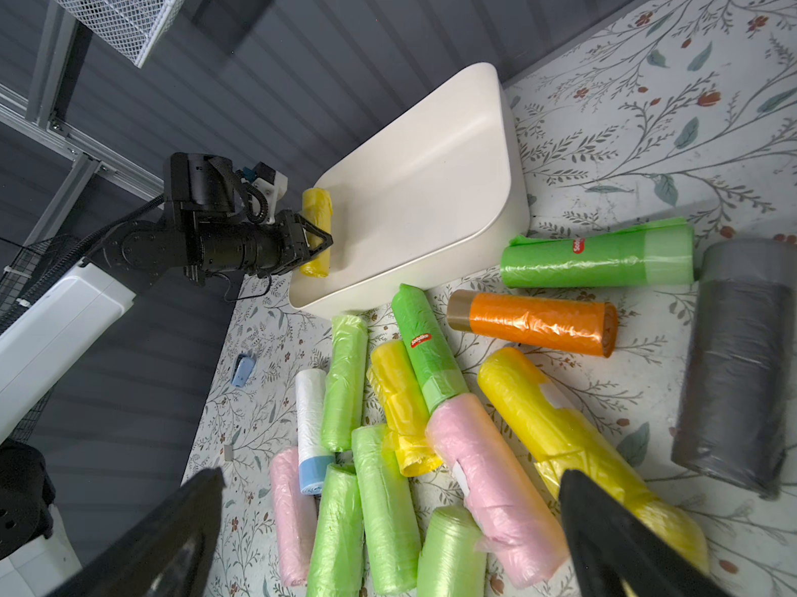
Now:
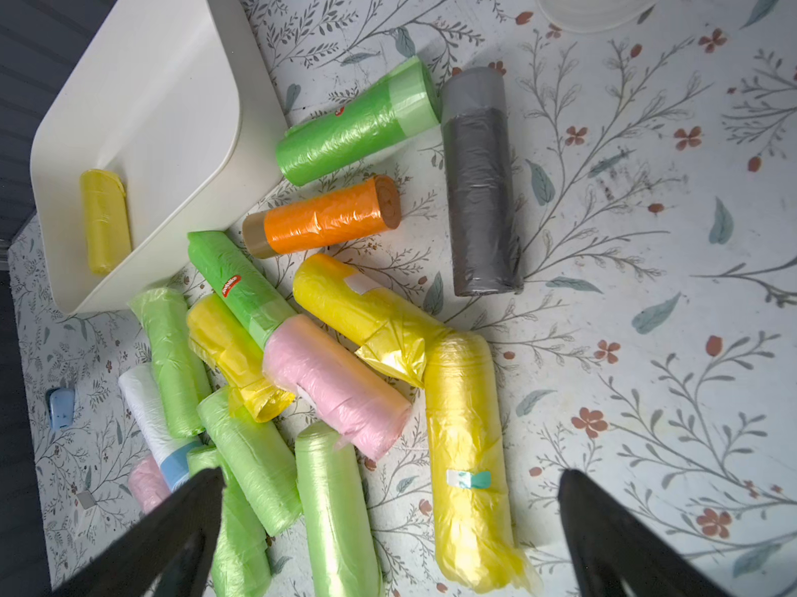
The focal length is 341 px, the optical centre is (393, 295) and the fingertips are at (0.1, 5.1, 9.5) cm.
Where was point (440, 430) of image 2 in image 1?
out of view
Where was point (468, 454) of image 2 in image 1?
out of view
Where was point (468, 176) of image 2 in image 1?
[731, 343]
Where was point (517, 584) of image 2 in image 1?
out of view
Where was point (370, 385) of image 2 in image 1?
[533, 502]
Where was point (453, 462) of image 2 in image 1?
out of view
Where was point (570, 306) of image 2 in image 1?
out of view
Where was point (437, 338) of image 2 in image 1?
[640, 498]
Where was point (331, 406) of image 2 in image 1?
[488, 503]
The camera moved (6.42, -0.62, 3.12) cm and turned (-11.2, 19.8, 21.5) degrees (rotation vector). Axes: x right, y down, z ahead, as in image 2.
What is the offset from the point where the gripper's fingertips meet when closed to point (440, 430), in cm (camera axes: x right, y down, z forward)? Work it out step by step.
In image 1: out of view, so can't triangulate
Depth by eye ≈ 22.9 cm
Right of the camera ≈ 3.2 cm
Down from the camera ≈ 8.4 cm
From the fingertips = (right, down, depth) - fingertips = (3.2, 8.4, 22.9) - (0.1, 5.1, 9.5) = (3.1, 3.3, 13.4) cm
Between the fingers? no
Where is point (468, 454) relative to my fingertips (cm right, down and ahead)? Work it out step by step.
In image 1: out of view, so can't triangulate
Depth by eye ≈ 22.0 cm
Right of the camera ≈ 4.9 cm
Down from the camera ≈ 9.6 cm
From the fingertips = (right, down, depth) - fingertips = (4.9, 9.6, 22.0) - (0.1, 5.1, 9.5) = (4.8, 4.5, 12.5) cm
Between the fingers? no
